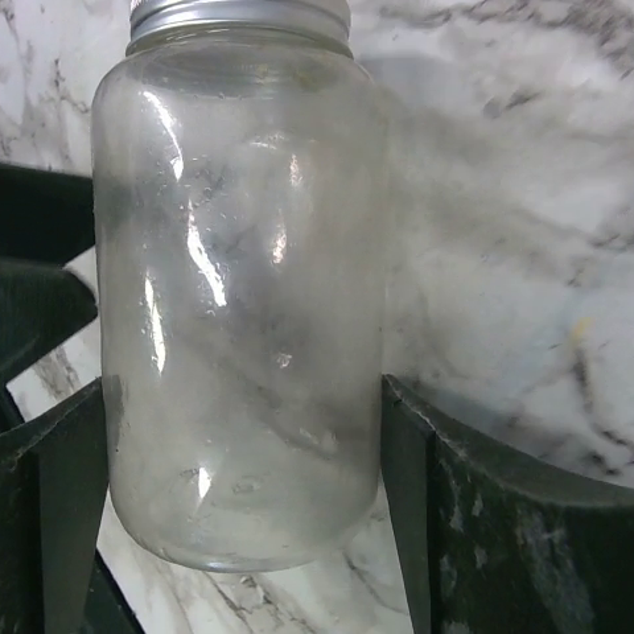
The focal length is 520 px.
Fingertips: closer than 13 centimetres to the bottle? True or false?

true

